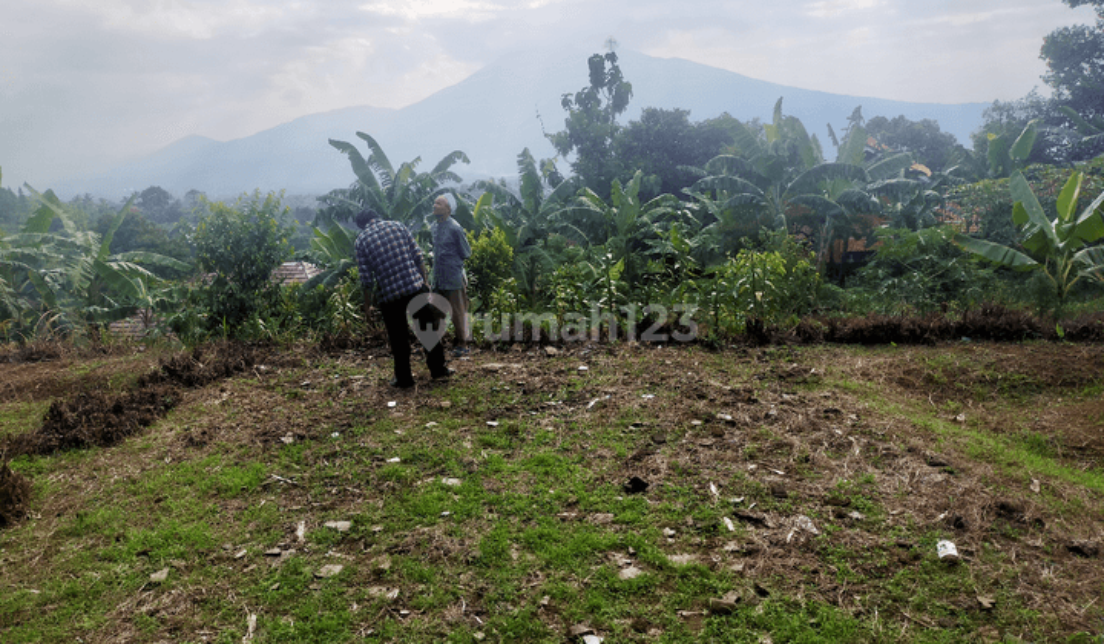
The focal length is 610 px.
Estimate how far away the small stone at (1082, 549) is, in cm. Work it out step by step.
Edges: (1065, 547), (1099, 551)
True size ≈ 17.7 cm
Size in the image = √((1099 - 1065)² + (551 - 547)²) = 34 px
Depth = focal length × true size / size in the image = 610 × 17.7 / 34 = 317.6 cm
